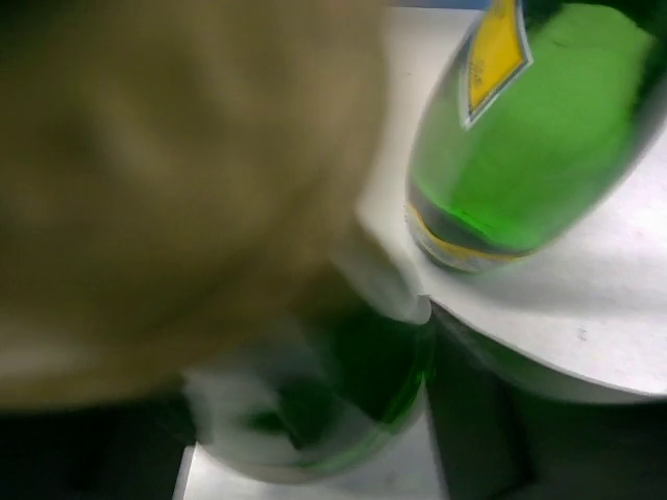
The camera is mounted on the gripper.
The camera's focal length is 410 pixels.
How distant is the bottle at (545, 109) from the gripper fingertips?
A) 9 cm
B) 16 cm
A)
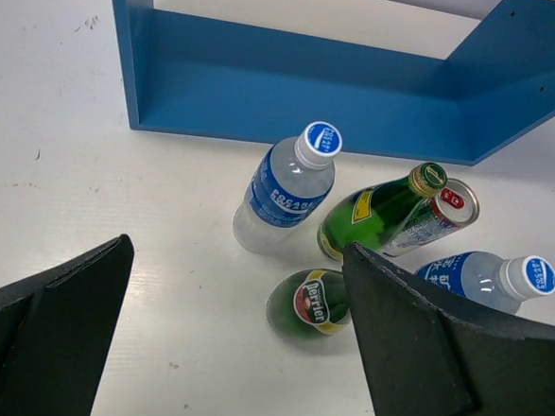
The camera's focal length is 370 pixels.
How distant is the green bottle at (369, 216) from the gripper fingertips?
A) 38 cm
B) 96 cm
C) 60 cm
D) 24 cm
D)
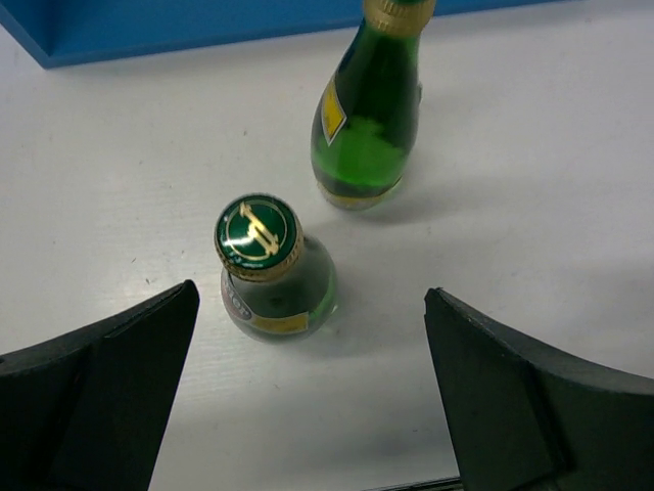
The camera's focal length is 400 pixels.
How distant is the bottle at (364, 130) from the gripper fingertips?
A) 21 cm
B) 11 cm
C) 5 cm
B)
